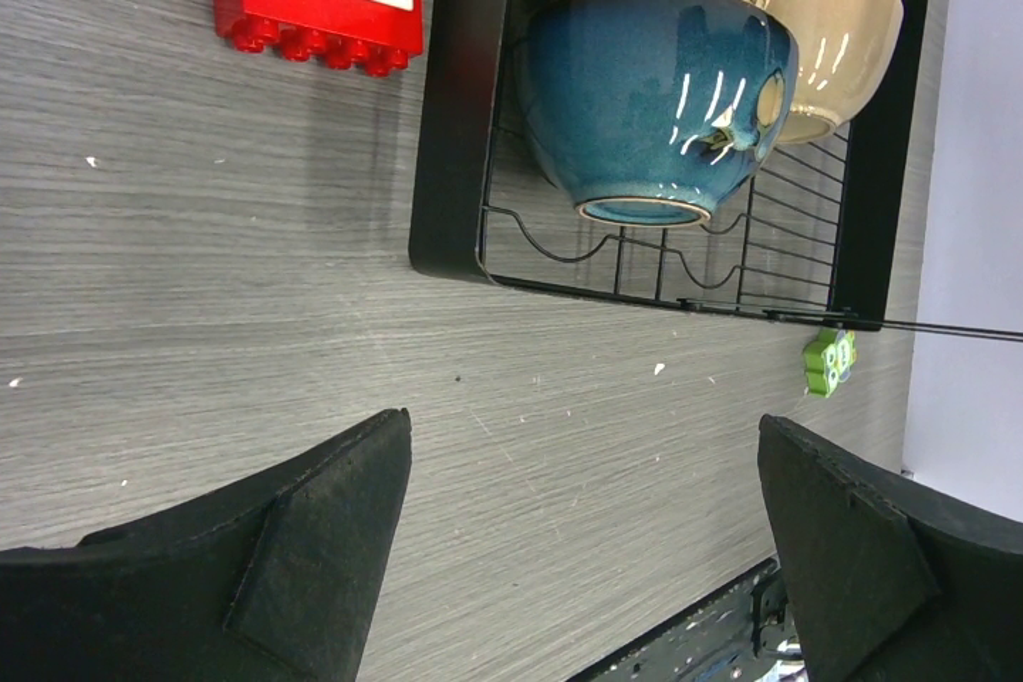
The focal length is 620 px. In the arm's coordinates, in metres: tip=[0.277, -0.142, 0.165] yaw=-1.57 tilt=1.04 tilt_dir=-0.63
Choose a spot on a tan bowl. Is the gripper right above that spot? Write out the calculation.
Tan bowl: at (846, 29)
Spot straight below the gripper: (326, 361)
Gap right in the picture ≈ 0.223 m
Gap up in the picture ≈ 0.163 m
Picture right, in the arm's axes = (cos(yaw), sin(yaw)) = (cos(-1.57), sin(-1.57)) = (0.001, -1.000)
Picture up, in the arm's axes = (-sin(yaw), cos(yaw)) = (1.000, 0.001)
Move = gap right * picture right + gap up * picture up = 0.223 * (0.001, -1.000) + 0.163 * (1.000, 0.001) = (0.163, -0.223) m
New position = tip + move = (0.277, -0.142) + (0.163, -0.223) = (0.440, -0.365) m
Length of the move = sqrt(0.163^2 + (-0.223)^2) = 0.276 m
Lined up (within 0.02 m)? 0.276 >= 0.02, so no
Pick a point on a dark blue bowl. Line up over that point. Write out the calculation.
Dark blue bowl: at (657, 78)
Spot straight below the gripper: (326, 361)
Gap right in the picture ≈ 0.072 m
Gap up in the picture ≈ 0.104 m
Picture right, in the arm's axes = (cos(yaw), sin(yaw)) = (cos(-1.57), sin(-1.57)) = (0.001, -1.000)
Picture up, in the arm's axes = (-sin(yaw), cos(yaw)) = (1.000, 0.001)
Move = gap right * picture right + gap up * picture up = 0.072 * (0.001, -1.000) + 0.104 * (1.000, 0.001) = (0.104, -0.072) m
New position = tip + move = (0.277, -0.142) + (0.104, -0.072) = (0.381, -0.214) m
Length of the move = sqrt(0.104^2 + (-0.072)^2) = 0.126 m
Lined up to begin with (within 0.02 m)? 0.126 >= 0.02, so no
